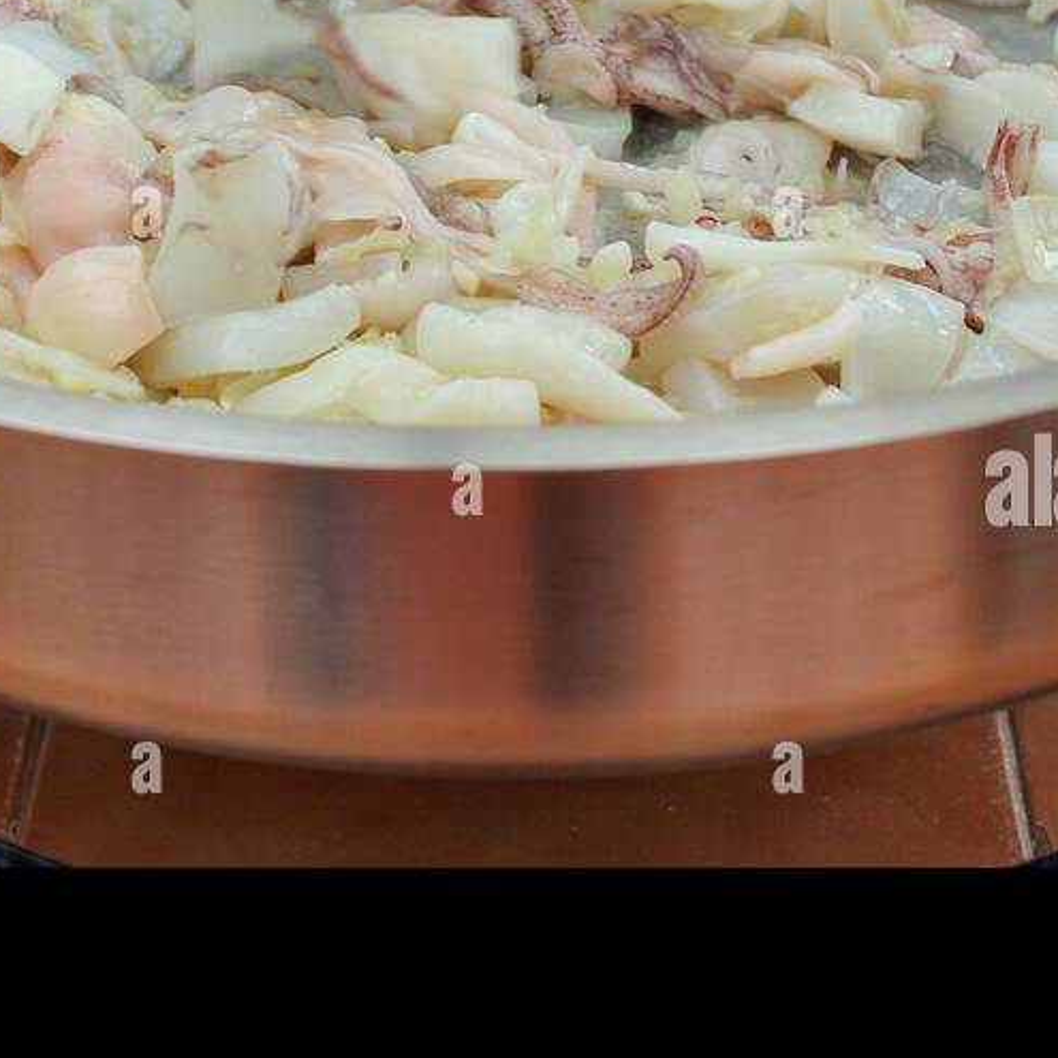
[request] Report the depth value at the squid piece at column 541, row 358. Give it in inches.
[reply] The camera is 26.0 in from the squid piece at column 541, row 358.
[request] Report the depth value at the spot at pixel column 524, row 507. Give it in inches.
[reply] The camera is 22.2 in from the spot at pixel column 524, row 507.
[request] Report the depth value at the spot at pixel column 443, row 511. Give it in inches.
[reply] The camera is 22.2 in from the spot at pixel column 443, row 511.
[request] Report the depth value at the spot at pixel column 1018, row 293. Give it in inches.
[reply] The camera is 27.8 in from the spot at pixel column 1018, row 293.
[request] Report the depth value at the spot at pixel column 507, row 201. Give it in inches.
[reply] The camera is 28.7 in from the spot at pixel column 507, row 201.
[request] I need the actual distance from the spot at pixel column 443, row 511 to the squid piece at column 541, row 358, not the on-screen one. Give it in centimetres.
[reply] approx 9.9 cm
